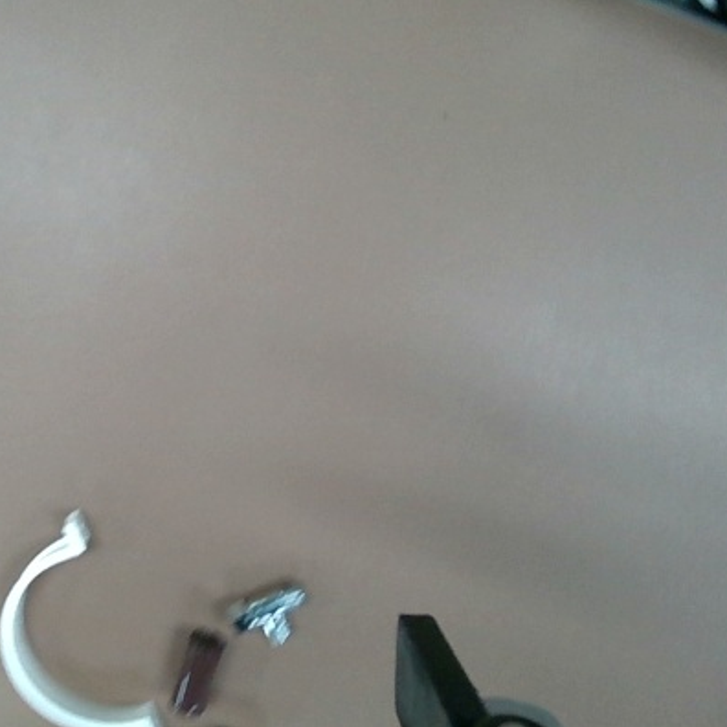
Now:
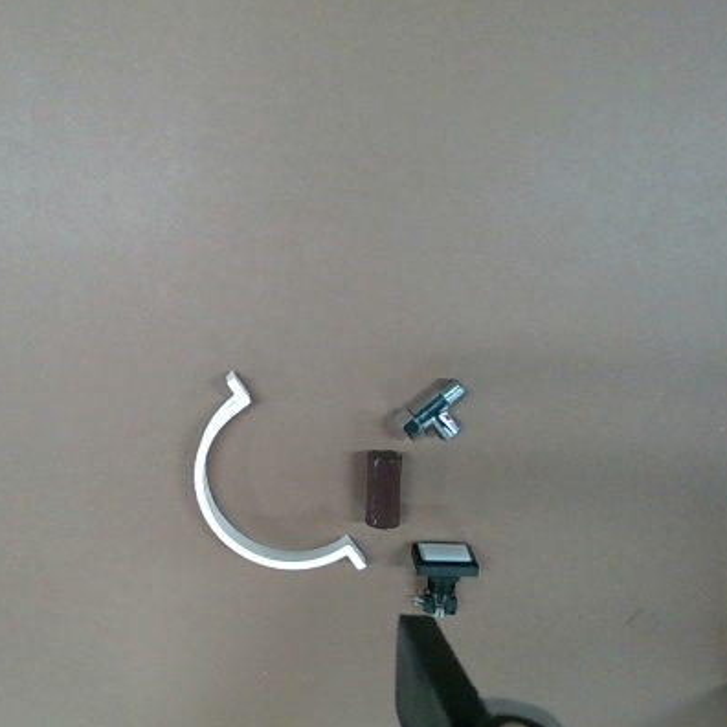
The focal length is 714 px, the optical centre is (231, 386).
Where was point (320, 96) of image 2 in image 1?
[243, 265]
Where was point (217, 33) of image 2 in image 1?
[156, 168]
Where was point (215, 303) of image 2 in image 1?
[78, 438]
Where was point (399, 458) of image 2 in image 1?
[220, 647]
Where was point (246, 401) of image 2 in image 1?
[82, 546]
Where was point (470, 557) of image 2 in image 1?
out of view
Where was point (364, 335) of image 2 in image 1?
[221, 514]
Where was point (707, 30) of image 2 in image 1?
[631, 324]
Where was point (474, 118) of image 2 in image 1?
[390, 336]
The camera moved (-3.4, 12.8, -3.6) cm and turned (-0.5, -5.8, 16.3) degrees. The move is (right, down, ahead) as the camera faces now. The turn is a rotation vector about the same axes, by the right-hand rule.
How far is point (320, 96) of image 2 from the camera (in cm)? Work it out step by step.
Same point in image 1: (243, 265)
Lens distortion: small
With the camera's turn undone = (243, 265) rotated by (0.5, 5.8, -16.3) degrees = (279, 249)
Parallax in y = 249 − 96 = 153 px
Pixels from centre = 249 − 386 = -137 px
Depth = (focal length × move down − pixels from centre × move ahead) / parallax = (714 × 12.8 − (-137) × (-3.6)) / 153 = (9139.2 − 493.2) / 153 = 8646 / 153 = 56.5 cm
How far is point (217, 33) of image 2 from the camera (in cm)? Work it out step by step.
Same point in image 1: (156, 168)
Lens distortion: small
With the camera's turn undone = (156, 168) rotated by (0.5, 5.8, -16.3) degrees = (169, 183)
Parallax in y = 183 − 33 = 150 px
Pixels from centre = 183 − 386 = -203 px
Depth = (focal length × move down − pixels from centre × move ahead) / parallax = (714 × 12.8 − (-203) × (-3.6)) / 150 = (9139.2 − 730.8) / 150 = 8408.4 / 150 = 56.1 cm
